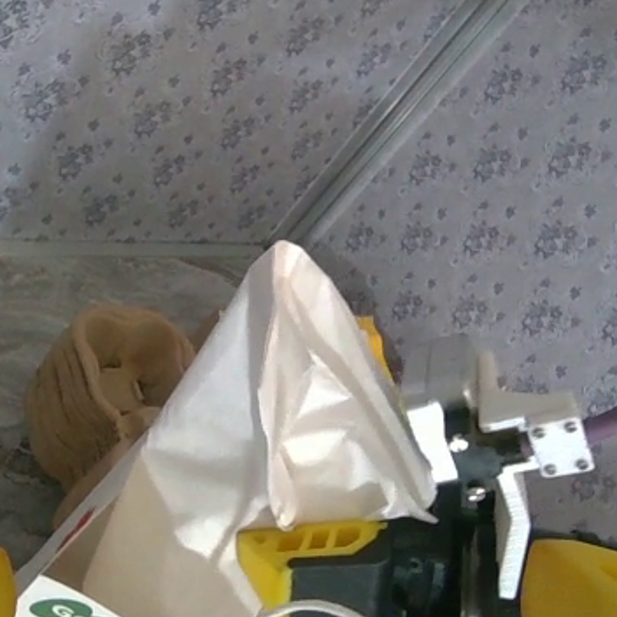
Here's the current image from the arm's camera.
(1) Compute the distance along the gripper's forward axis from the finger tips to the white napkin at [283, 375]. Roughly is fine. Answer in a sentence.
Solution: The approach depth from the fingertips to the white napkin at [283, 375] is about 15 cm.
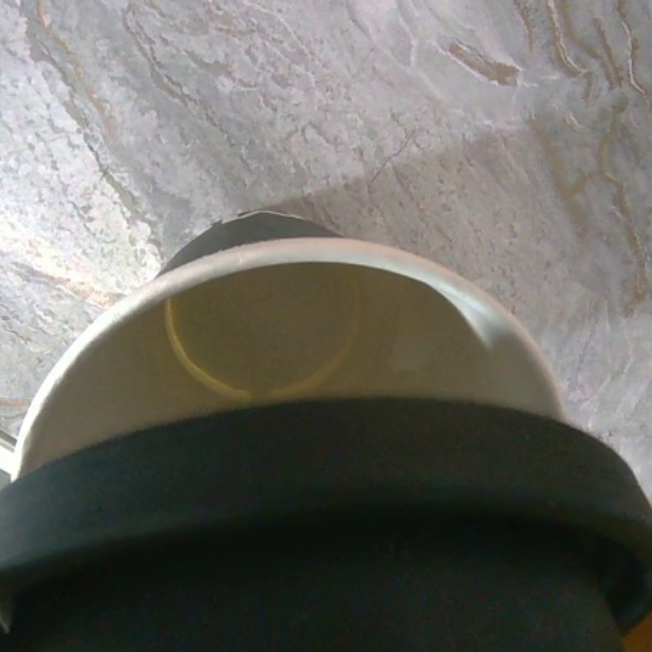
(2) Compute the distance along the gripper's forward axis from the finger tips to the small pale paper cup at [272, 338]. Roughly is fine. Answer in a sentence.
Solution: The approach depth from the fingertips to the small pale paper cup at [272, 338] is about 10 cm.
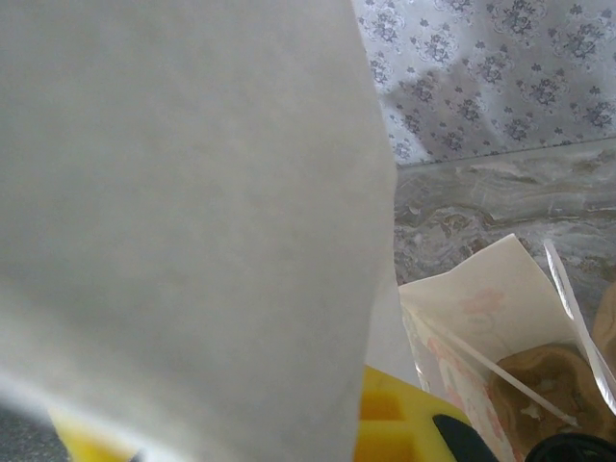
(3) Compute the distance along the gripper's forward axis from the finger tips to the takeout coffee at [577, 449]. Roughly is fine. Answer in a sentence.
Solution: The approach depth from the fingertips to the takeout coffee at [577, 449] is about 12 cm.
